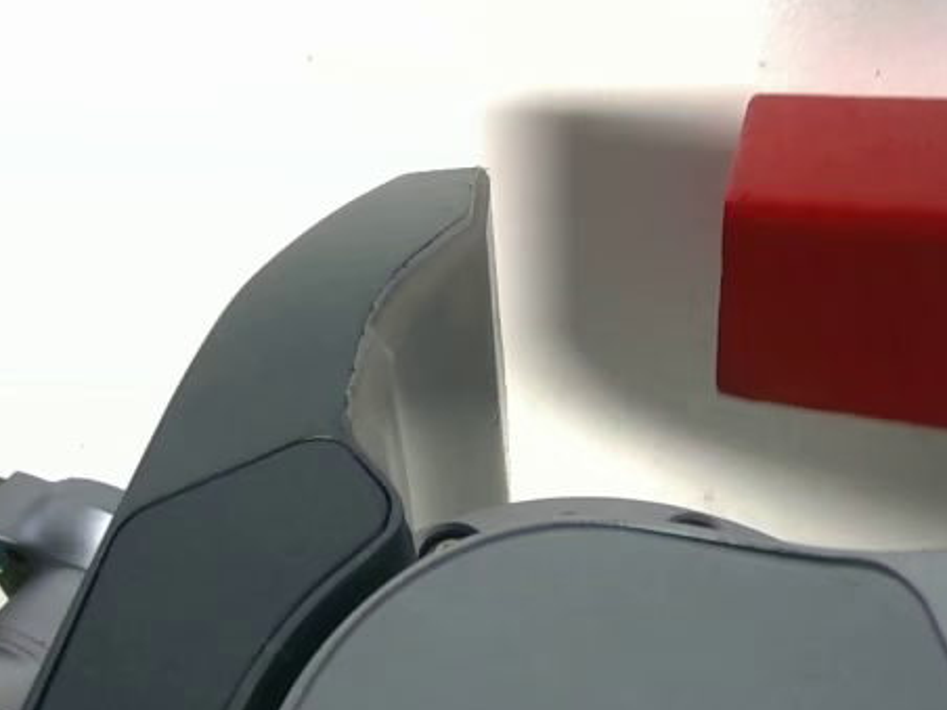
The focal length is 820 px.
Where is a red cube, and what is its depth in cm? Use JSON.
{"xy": [874, 210], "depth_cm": 11.3}
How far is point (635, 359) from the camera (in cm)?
19.6
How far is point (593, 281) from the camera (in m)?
0.19
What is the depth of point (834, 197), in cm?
11.6
